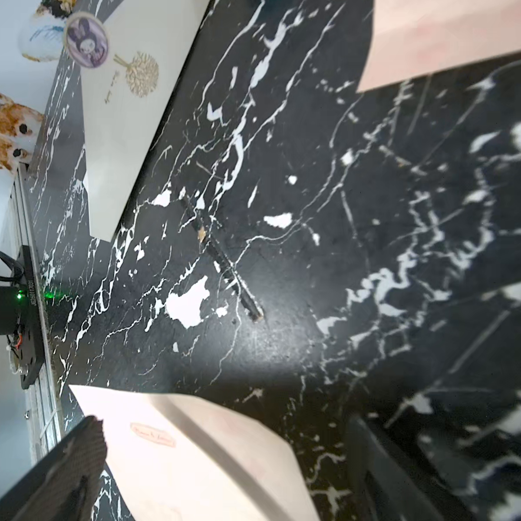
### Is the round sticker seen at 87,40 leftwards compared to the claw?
yep

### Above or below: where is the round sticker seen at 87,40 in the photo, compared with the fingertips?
The round sticker seen at 87,40 appears above the fingertips in the photo.

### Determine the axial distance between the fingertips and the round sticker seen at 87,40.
It's 5.9 in.

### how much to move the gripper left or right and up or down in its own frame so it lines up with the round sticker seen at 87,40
Shift 3.3 in to the left and 4.8 in up.

